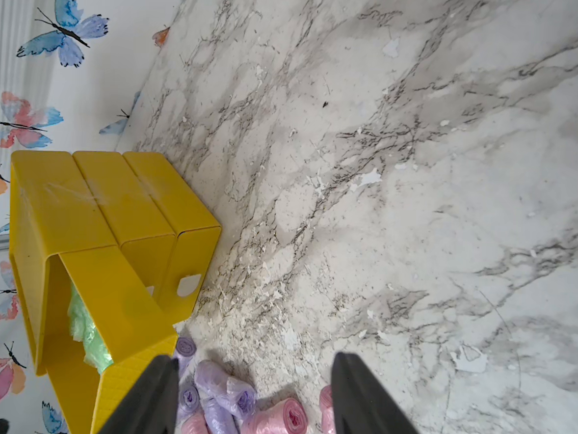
Measured from the fingertips, the pink roll at (274, 426) is 34.8 centimeters away.
